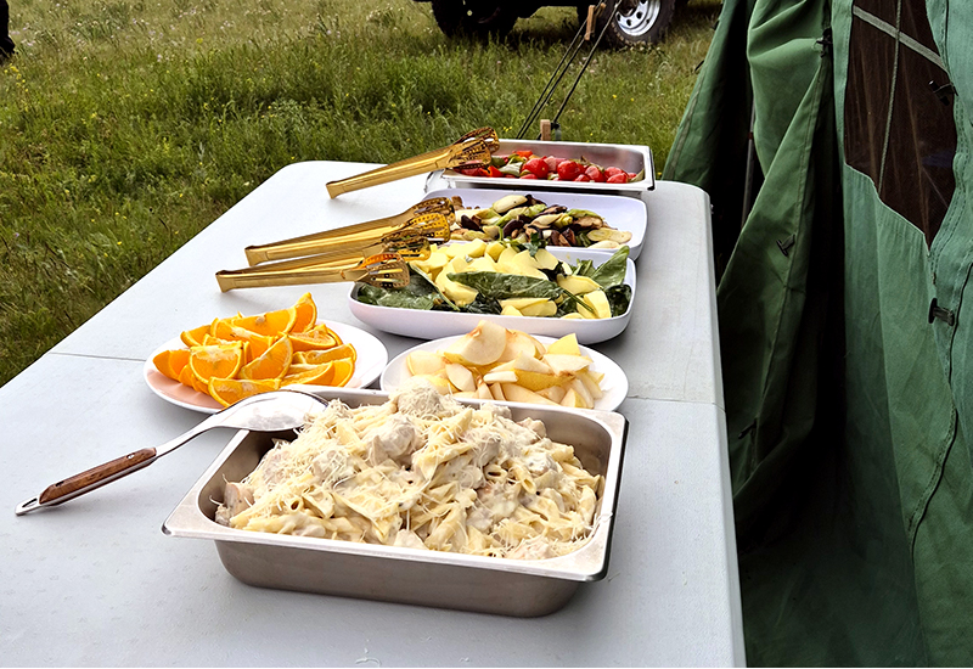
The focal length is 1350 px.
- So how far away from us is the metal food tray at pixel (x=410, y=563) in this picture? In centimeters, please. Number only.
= 95.9
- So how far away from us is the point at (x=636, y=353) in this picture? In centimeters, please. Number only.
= 138.9
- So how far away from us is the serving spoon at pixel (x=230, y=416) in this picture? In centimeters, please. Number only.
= 114.4
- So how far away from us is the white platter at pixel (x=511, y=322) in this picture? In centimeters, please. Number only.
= 137.2
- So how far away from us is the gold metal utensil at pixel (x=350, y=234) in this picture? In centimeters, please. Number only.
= 156.4
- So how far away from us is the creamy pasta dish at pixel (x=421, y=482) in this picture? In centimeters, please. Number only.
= 101.0
